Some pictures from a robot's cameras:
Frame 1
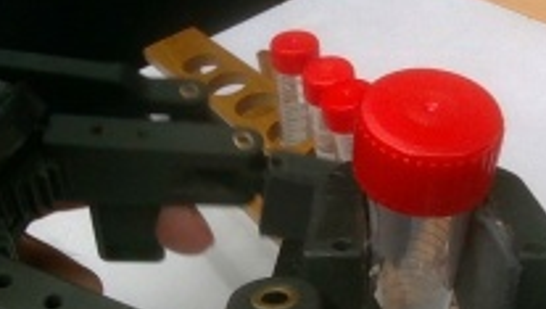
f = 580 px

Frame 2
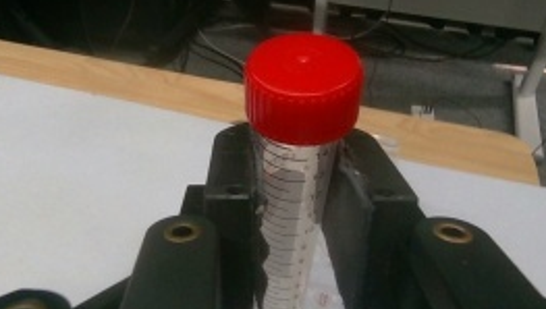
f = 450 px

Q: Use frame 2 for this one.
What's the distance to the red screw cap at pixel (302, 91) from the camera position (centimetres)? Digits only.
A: 6.9
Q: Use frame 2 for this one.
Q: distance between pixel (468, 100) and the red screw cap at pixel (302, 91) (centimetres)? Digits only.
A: 169.2
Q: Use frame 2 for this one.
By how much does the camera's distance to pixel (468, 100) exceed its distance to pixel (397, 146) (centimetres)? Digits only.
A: 120.3
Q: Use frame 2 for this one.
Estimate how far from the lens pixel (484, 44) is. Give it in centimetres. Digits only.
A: 194.3
